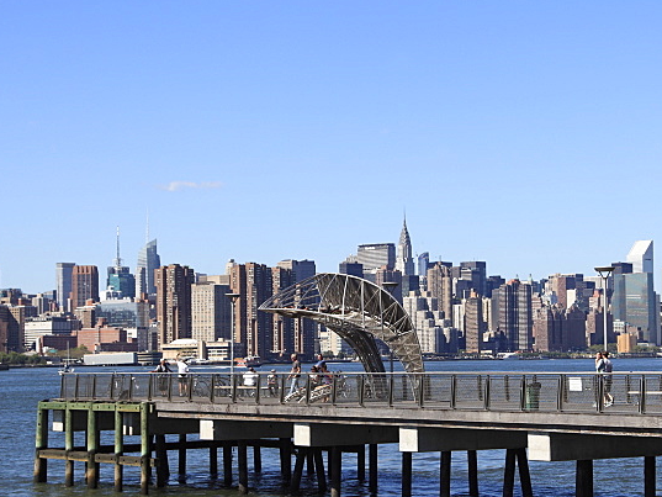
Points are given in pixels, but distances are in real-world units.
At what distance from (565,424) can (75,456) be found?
73.3 ft

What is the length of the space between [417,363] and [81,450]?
13.7 m

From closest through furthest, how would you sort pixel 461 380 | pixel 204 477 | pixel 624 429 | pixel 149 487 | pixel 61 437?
1. pixel 624 429
2. pixel 461 380
3. pixel 149 487
4. pixel 204 477
5. pixel 61 437

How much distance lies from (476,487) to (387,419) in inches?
355

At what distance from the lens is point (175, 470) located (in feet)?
202

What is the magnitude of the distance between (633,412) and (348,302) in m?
23.8

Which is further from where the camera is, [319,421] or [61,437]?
[61,437]

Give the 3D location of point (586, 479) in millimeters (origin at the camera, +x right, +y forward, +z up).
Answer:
(7051, 35594, -6381)

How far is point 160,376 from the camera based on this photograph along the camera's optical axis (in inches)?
1851

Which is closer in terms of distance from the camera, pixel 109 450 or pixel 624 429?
pixel 624 429

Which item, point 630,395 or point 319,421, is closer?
point 630,395

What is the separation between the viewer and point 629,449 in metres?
32.8

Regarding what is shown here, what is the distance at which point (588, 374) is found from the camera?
3493 cm

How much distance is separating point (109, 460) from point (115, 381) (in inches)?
125

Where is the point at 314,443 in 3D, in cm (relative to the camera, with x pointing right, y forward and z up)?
(-48, 3928, -587)

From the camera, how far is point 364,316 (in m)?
53.4

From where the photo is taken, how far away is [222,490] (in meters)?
47.8

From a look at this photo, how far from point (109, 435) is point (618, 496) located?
31617mm

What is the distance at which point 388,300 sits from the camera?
5380 cm

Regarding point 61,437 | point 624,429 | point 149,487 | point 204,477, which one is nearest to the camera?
point 624,429

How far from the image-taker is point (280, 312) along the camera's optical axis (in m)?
54.5

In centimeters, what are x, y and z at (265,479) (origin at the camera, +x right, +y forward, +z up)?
(-265, 5309, -937)

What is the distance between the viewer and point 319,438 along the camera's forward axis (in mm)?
39399
